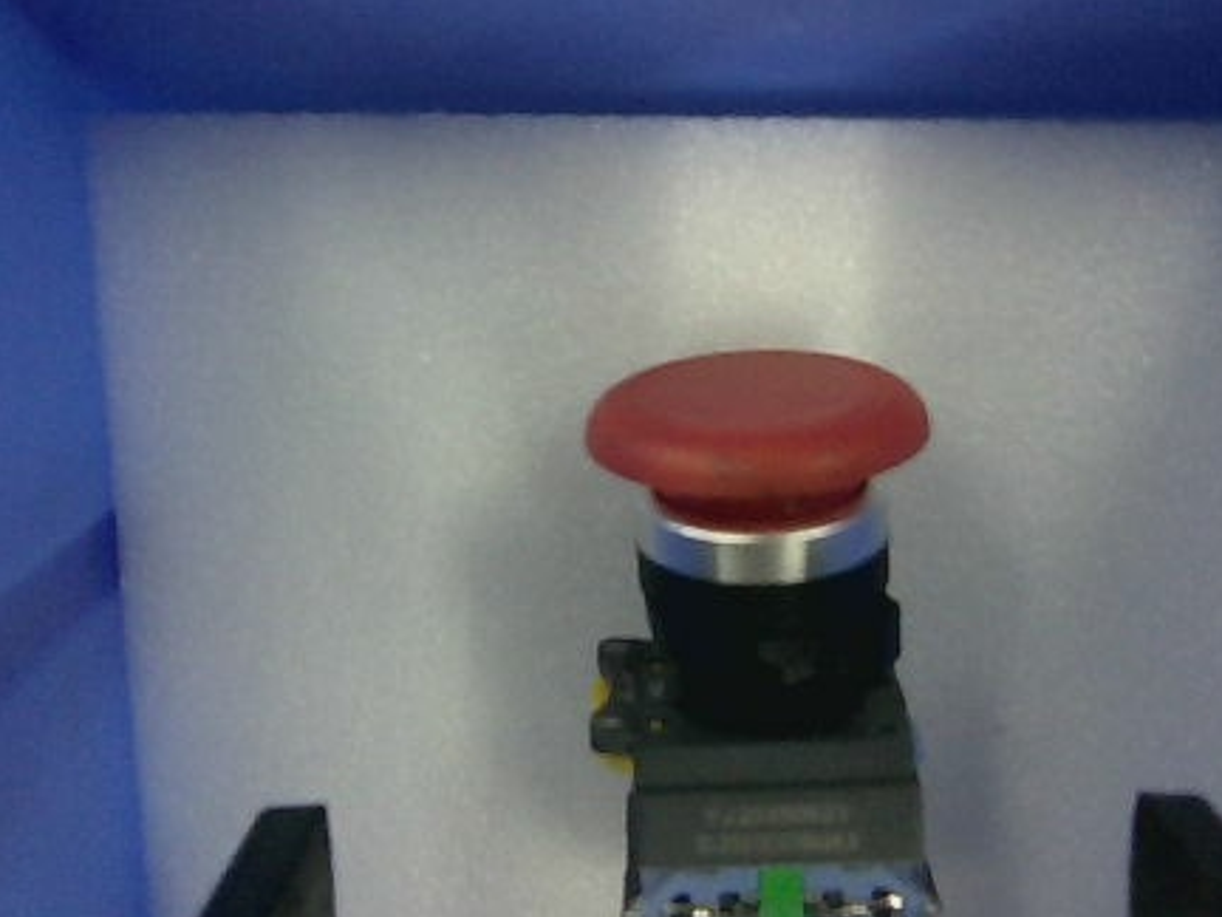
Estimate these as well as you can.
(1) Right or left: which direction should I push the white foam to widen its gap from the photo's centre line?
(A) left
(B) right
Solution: (B) right
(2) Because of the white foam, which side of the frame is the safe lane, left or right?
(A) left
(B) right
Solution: (A) left
